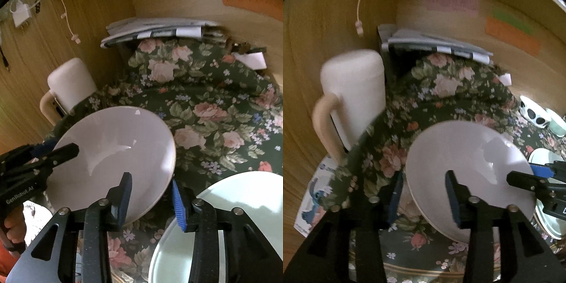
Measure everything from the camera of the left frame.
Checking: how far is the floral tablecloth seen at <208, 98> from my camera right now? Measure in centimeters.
I'd say 23.0 cm.
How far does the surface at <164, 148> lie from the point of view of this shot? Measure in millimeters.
131 mm from the camera.
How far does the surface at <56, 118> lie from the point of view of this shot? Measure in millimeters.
Depth: 227 mm.
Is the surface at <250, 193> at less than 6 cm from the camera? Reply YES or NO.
NO
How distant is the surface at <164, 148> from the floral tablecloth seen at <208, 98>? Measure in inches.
I'd say 6.8 in.
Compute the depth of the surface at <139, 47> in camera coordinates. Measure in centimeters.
21.6 cm or so.
